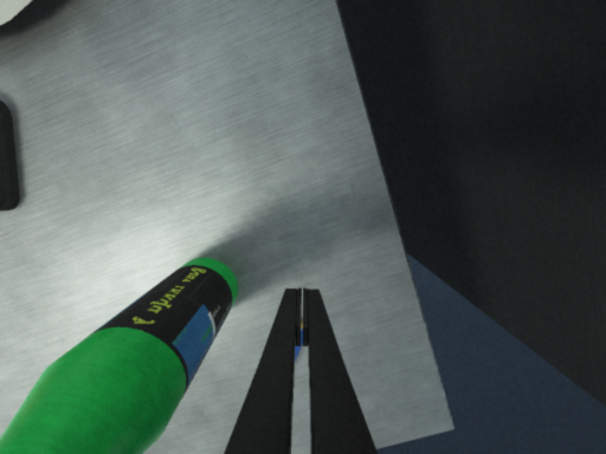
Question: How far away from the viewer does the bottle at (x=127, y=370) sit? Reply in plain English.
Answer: 82 millimeters from the camera.

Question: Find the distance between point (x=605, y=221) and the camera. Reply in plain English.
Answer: The depth is 155 millimeters.

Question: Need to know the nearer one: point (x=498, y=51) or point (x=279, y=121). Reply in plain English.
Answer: Closer: point (x=279, y=121)

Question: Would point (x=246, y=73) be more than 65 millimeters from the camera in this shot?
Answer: yes

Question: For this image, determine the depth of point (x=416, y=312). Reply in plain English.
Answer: I'd estimate 186 millimeters.

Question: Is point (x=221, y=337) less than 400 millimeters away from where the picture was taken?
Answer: yes

